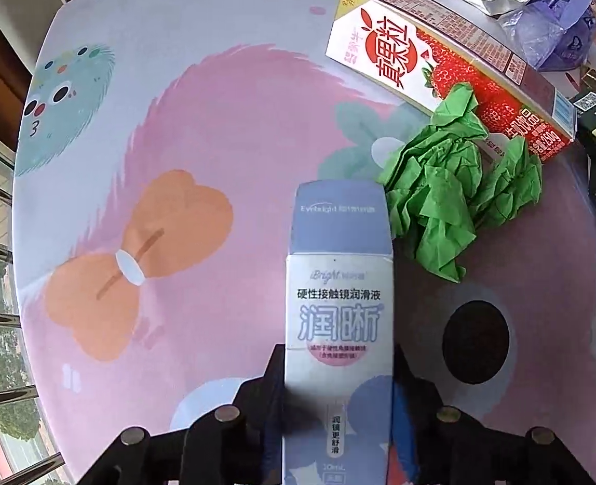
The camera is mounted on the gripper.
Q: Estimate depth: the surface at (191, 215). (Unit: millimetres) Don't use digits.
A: One hundred forty-one millimetres
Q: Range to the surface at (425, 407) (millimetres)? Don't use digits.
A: Seventy-six millimetres
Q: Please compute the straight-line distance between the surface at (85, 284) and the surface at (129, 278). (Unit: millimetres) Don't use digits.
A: Twenty-seven millimetres
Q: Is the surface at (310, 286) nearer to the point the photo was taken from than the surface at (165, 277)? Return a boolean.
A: True
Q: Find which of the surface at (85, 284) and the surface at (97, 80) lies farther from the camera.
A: The surface at (97, 80)
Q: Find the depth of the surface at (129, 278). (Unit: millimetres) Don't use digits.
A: One hundred thirty-three millimetres
